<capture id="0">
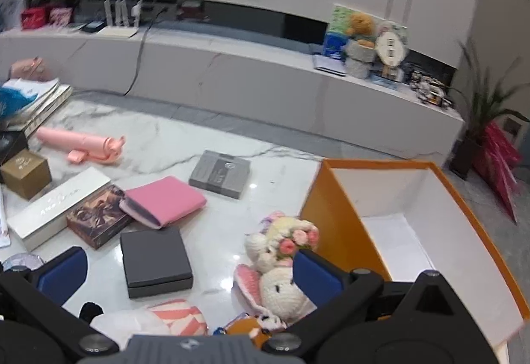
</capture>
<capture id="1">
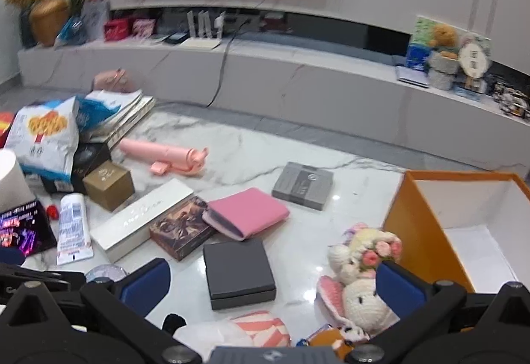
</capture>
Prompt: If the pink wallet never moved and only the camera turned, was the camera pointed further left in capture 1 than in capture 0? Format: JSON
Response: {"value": "yes"}

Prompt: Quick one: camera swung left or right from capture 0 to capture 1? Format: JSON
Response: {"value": "left"}

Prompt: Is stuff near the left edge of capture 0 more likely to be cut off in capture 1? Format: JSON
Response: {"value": "no"}

